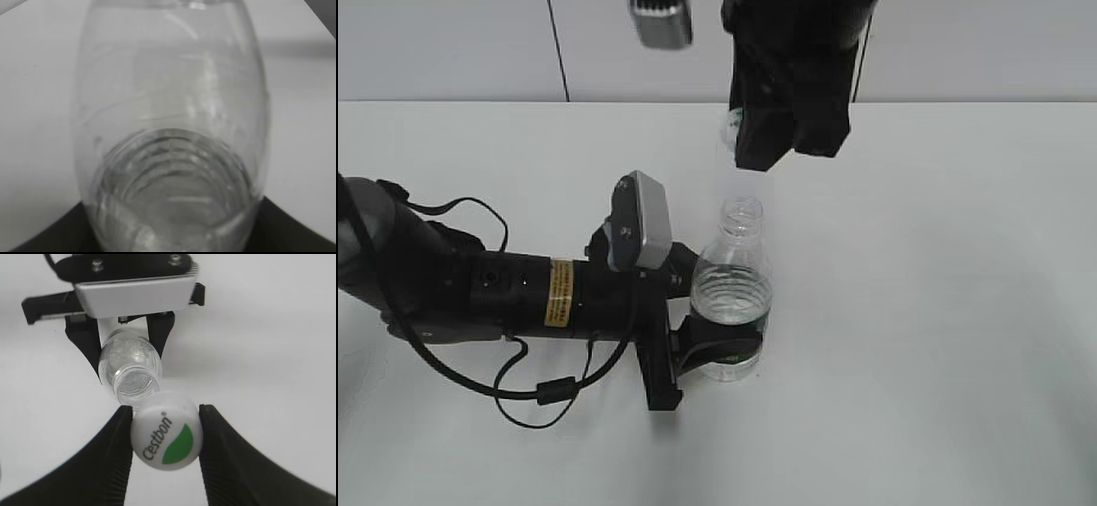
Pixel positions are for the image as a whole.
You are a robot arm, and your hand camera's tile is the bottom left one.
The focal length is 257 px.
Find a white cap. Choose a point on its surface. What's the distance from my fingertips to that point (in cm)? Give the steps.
Where the fingertips would meet: at (166, 424), depth: about 12.1 cm
White cap: at (166, 435), depth: about 10.5 cm
Ahead = object depth - fingertip depth = 10.5 - 12.1 = -1.6 cm
Right of the fingertips: about 0.0 cm
Down from the fingertips: about 0.1 cm
Total distance = sqrt(ahead^2 + right^2 + down^2) = sqrt((-1.6)^2 + 0.0^2 + 0.1^2) = 1.6 cm
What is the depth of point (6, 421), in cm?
30.6
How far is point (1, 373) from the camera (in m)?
0.30
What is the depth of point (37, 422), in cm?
31.5
